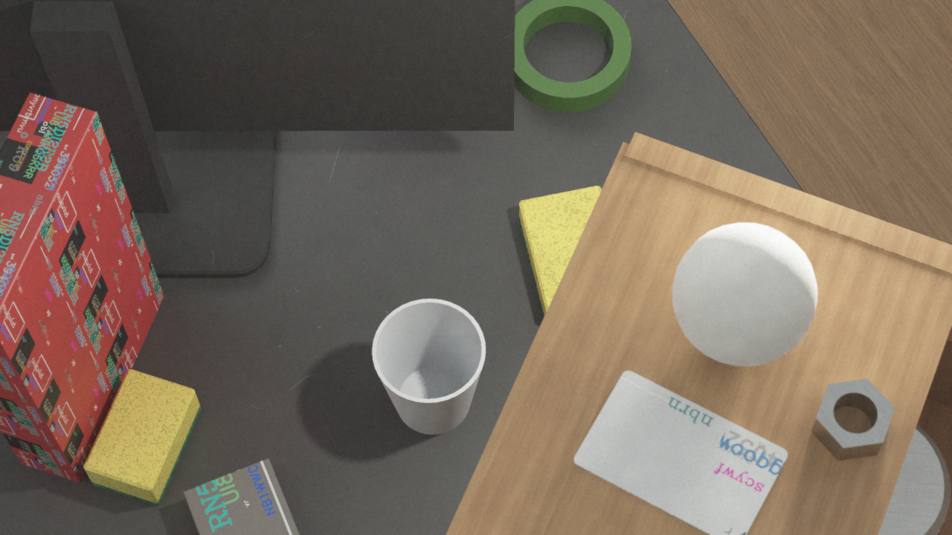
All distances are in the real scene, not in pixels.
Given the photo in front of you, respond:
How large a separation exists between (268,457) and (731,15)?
126.8 centimetres

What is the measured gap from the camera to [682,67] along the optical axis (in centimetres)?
165.7

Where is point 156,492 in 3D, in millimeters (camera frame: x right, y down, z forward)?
(-241, 170, 1471)

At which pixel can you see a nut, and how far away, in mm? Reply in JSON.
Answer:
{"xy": [860, 400], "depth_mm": 907}

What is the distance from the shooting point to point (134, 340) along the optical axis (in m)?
1.53

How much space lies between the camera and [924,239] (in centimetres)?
95.4

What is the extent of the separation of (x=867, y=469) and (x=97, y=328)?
704 millimetres

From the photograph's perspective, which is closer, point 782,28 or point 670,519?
point 670,519

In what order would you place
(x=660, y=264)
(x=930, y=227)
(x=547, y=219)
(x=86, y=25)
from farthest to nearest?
1. (x=930, y=227)
2. (x=547, y=219)
3. (x=86, y=25)
4. (x=660, y=264)

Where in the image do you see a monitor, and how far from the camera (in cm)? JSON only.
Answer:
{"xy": [248, 87], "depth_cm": 146.4}

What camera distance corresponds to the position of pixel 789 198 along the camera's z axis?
3.164 ft

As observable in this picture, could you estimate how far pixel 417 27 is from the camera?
54.70 inches

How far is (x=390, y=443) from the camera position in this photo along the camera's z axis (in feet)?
4.95

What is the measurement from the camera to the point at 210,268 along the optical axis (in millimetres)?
1567

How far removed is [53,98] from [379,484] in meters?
0.39

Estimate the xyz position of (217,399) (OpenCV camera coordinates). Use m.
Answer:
(-0.202, 0.103, 1.528)

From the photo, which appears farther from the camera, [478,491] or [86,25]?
[86,25]

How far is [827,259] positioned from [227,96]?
64.9 centimetres

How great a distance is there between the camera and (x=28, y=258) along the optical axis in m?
1.26
